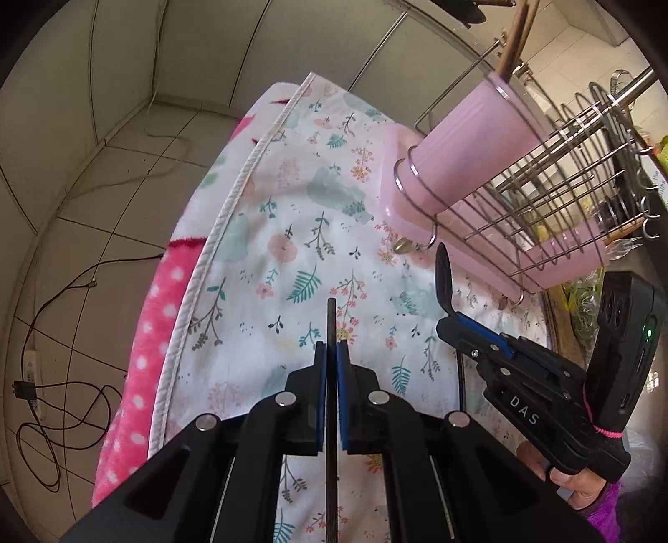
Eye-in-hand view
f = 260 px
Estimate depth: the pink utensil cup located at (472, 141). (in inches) 5.4
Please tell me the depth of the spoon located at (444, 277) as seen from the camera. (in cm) 17.9
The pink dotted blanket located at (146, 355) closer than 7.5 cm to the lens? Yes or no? no
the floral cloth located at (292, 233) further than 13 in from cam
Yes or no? no
